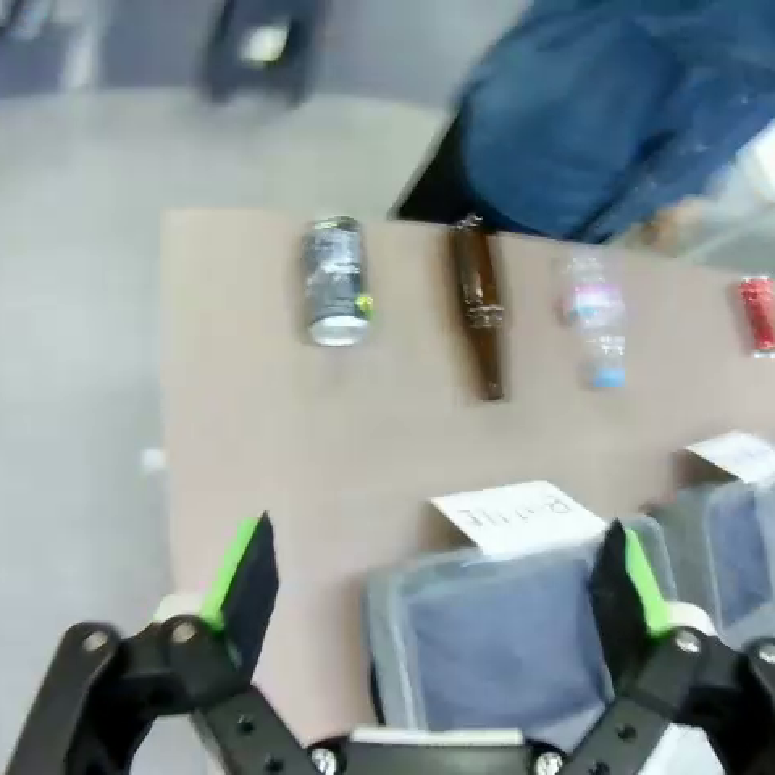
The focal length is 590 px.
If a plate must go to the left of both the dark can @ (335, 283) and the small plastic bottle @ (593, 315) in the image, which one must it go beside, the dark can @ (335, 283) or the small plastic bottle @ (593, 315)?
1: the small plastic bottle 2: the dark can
2: the dark can

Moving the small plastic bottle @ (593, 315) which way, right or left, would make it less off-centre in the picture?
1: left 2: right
1: left

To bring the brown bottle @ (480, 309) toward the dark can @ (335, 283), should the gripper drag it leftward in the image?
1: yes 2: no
1: yes

